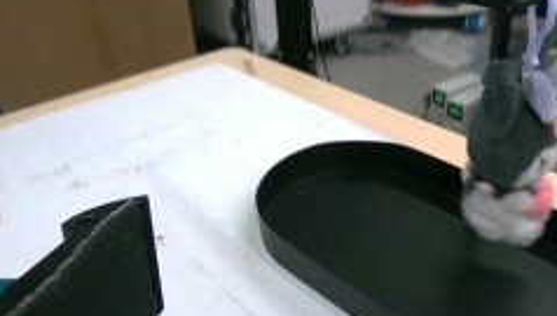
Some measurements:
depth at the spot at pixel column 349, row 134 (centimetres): 52.4
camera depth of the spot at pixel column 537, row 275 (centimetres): 33.1
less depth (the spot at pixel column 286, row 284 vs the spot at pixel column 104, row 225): spot at pixel column 104, row 225
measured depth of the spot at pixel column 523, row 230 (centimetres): 30.4
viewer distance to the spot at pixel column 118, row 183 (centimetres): 48.4
